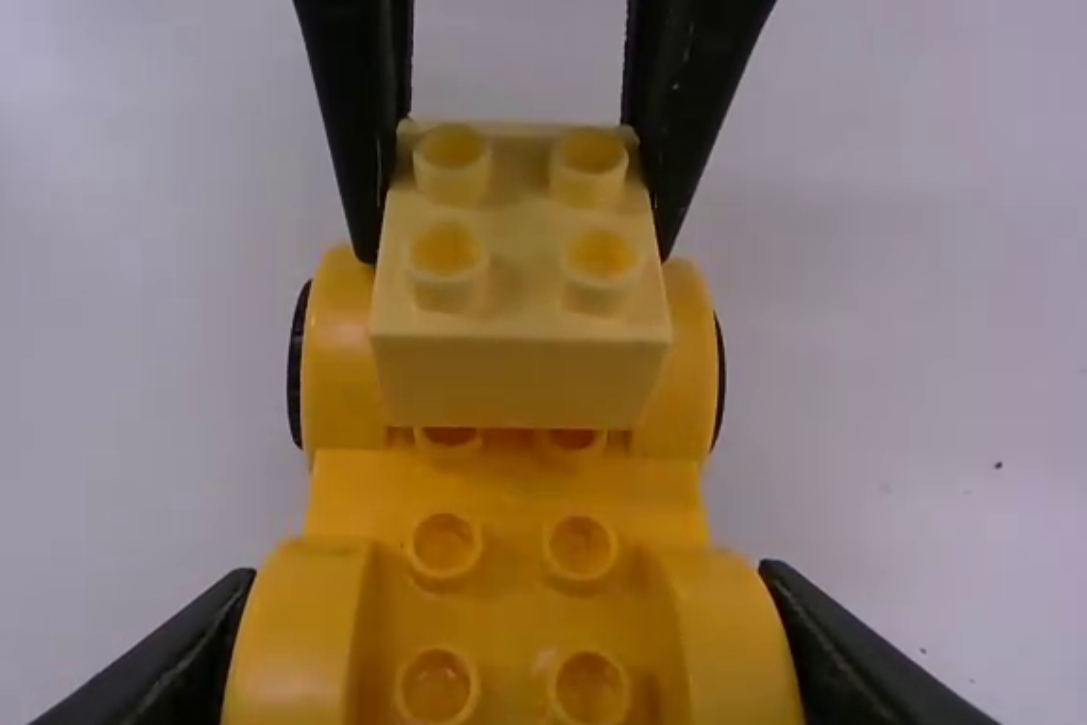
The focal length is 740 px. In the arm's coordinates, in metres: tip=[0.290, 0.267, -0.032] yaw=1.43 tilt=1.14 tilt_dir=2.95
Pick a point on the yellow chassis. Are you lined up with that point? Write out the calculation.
Yellow chassis: pixel (504, 501)
Going straight down, the gripper lands at: (511, 608)
Gap right in the picture: about -0.002 m
Gap up in the picture: about 0.011 m
Picture right, in the arm's axes = (cos(yaw), sin(yaw)) = (cos(1.43), sin(1.43)) = (0.140, 0.990)
Picture up, in the arm's axes = (-sin(yaw), cos(yaw)) = (-0.990, 0.140)
Move = gap right * picture right + gap up * picture up = -0.002 * (0.140, 0.990) + 0.011 * (-0.990, 0.140) = (-0.011, 0.000) m
Goal = tip + move = (0.290, 0.267) + (-0.011, 0.000) = (0.279, 0.267) m
Length of the move = sqrt((-0.011)^2 + 0.000^2) = 0.011 m
Lined up (within 0.02 m)? 0.011 < 0.02, so yes
